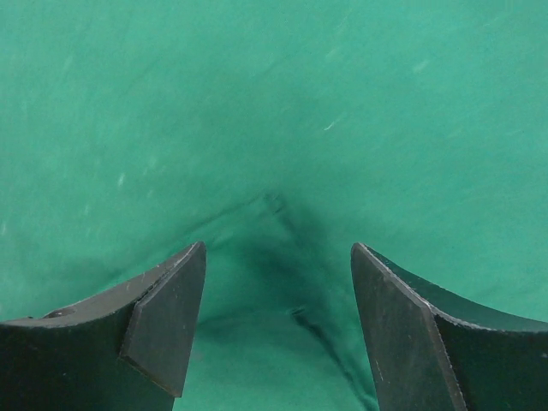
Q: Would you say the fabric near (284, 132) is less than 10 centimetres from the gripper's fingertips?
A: yep
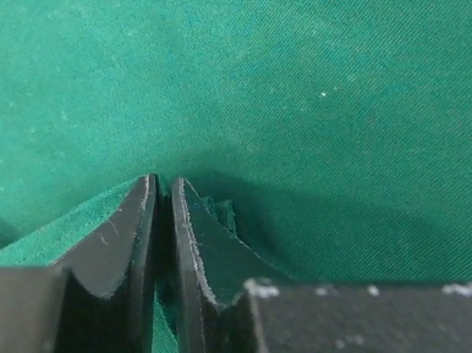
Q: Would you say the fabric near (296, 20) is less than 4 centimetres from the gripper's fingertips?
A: nope
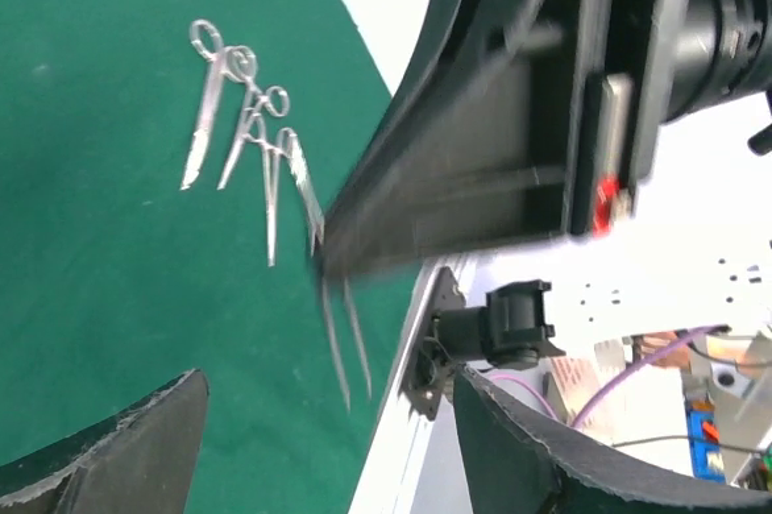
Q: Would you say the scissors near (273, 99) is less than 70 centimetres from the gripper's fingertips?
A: yep
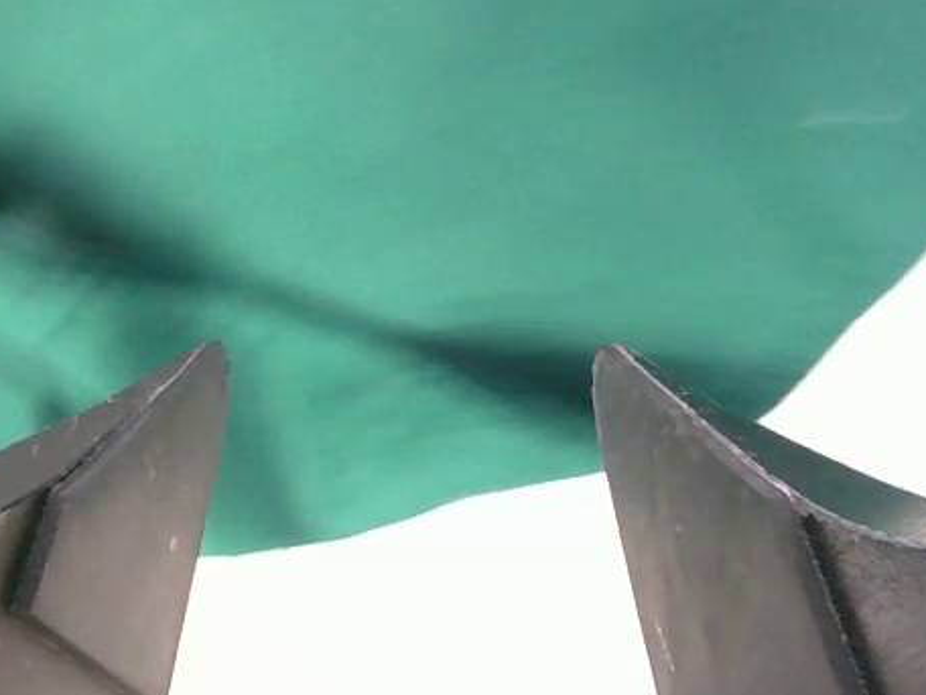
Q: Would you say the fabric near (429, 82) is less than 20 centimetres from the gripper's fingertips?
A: yep
